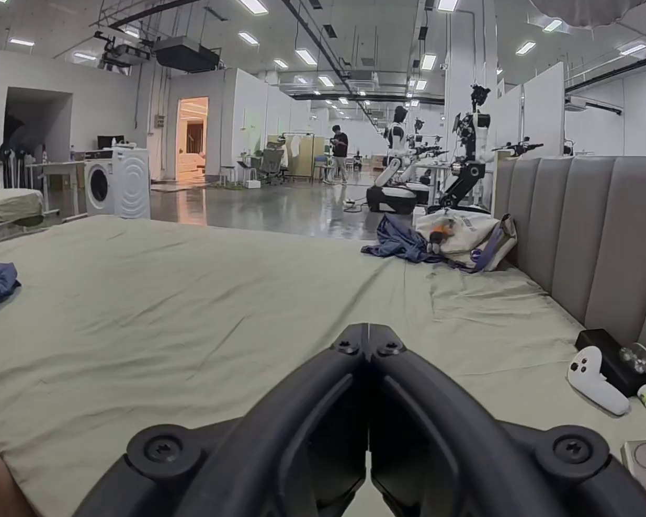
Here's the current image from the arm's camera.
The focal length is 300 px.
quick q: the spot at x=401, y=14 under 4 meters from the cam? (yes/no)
No.
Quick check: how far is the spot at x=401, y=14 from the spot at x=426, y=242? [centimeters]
736.5 centimeters.
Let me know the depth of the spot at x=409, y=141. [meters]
4.193 meters.
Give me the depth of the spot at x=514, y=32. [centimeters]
459.6 centimeters.
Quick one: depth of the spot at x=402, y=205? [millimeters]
4041 millimeters.
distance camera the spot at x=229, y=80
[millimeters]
6240 millimeters.
